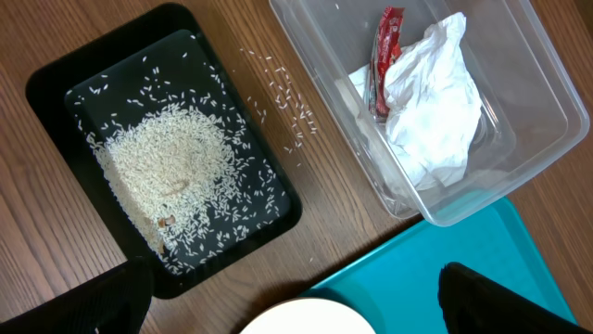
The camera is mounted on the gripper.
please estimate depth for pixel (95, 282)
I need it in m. about 0.072 m
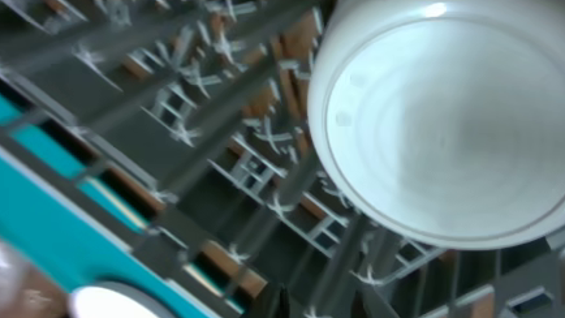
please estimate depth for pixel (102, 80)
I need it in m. about 0.306 m
